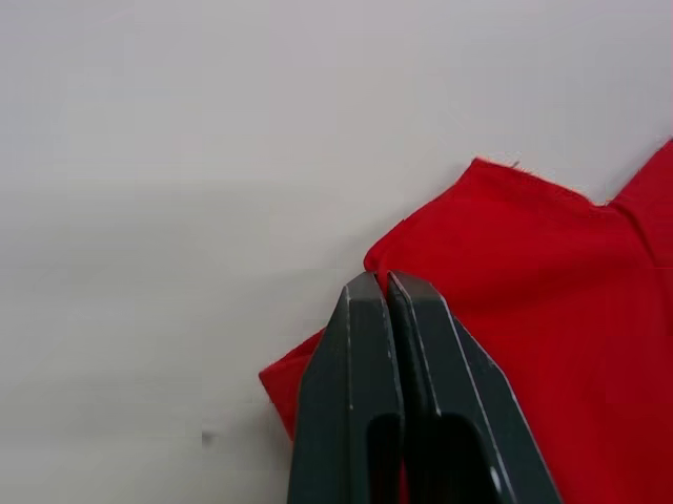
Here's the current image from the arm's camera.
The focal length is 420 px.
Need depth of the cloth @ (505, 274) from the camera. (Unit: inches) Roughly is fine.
5in
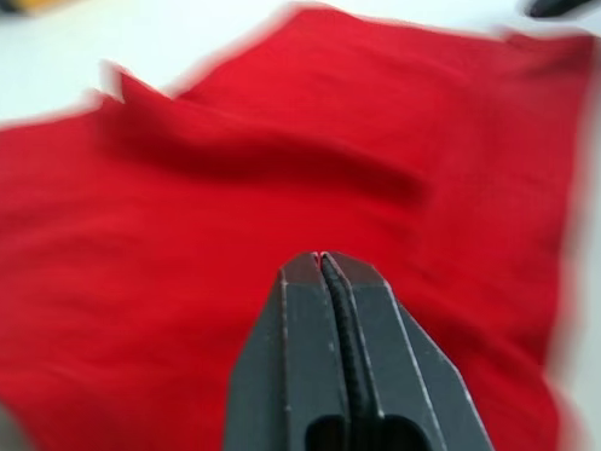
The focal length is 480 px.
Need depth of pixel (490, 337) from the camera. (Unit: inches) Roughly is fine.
6in
